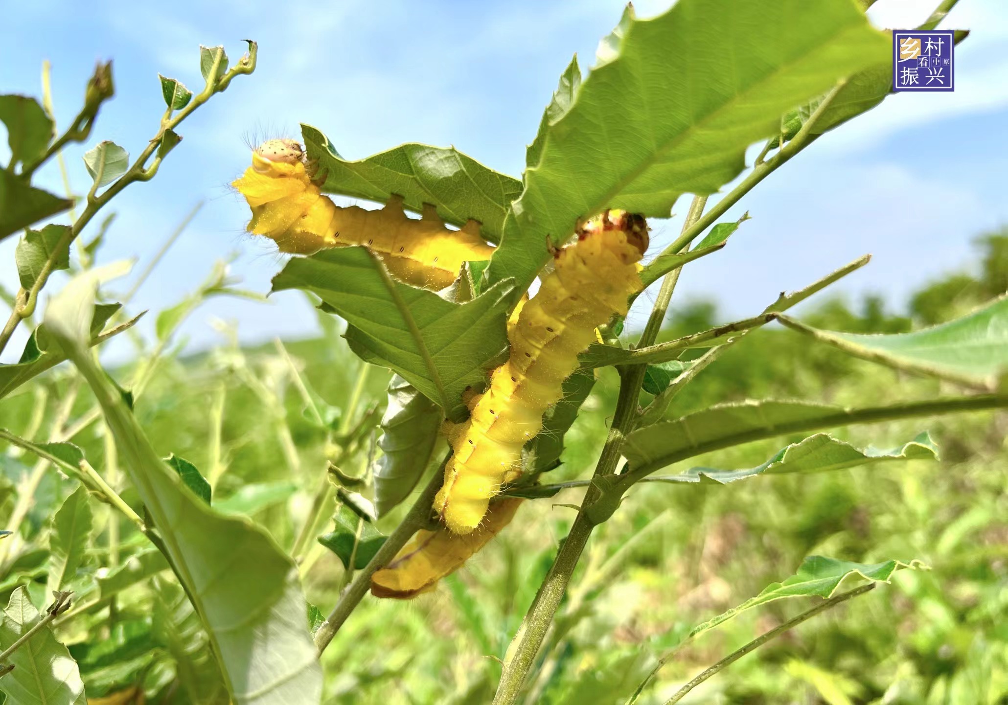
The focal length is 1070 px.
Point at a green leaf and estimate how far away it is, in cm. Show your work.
Position in the image: (765, 425)
Opposite edges: (623, 446), (1004, 398)
Apparent size = sqrt((1004 - 623)^2 + (446 - 398)^2) = 384 px
True size: about 6.3 cm
Depth = focal length * true size / apparent size = 1070 * 6.3 / 384 = 17.6 cm
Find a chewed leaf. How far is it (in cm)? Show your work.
Position in the image: (813, 458)
Opposite edges: (650, 478), (936, 446)
Apparent size = sqrt((936 - 650)^2 + (478 - 446)^2) = 288 px
True size: about 5.2 cm
Depth = focal length * true size / apparent size = 1070 * 5.2 / 288 = 19.3 cm
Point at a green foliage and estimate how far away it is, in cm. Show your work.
Position in the image: (406, 321)
Opposite edges: (287, 263), (493, 366)
Apparent size = sqrt((493 - 287)^2 + (366 - 263)^2) = 230 px
True size: about 3.9 cm
Depth = focal length * true size / apparent size = 1070 * 3.9 / 230 = 18.1 cm
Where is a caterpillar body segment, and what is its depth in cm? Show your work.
Position in the image: (540, 362)
Opposite edges: (446, 522), (628, 214)
Apparent size = sqrt((628 - 446)^2 + (522 - 214)^2) = 358 px
True size: about 6.6 cm
Depth = focal length * true size / apparent size = 1070 * 6.6 / 358 = 19.7 cm
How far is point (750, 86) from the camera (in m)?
0.153
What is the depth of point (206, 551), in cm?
14.7
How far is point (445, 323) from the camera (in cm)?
17.9
